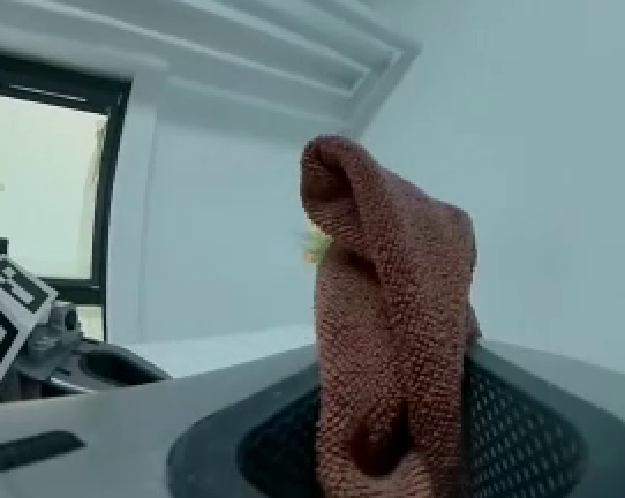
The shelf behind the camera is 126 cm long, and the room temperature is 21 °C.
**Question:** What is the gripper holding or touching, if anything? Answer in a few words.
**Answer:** A reddish-brown cloth

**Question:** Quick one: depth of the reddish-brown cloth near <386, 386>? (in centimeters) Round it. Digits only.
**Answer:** 8

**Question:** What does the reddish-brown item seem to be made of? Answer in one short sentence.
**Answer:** It seems to be made of terry fabric.

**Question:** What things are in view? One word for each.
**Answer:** Cloth, gripper, window, wall, marker

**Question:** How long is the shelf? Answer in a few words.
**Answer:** 126 cm

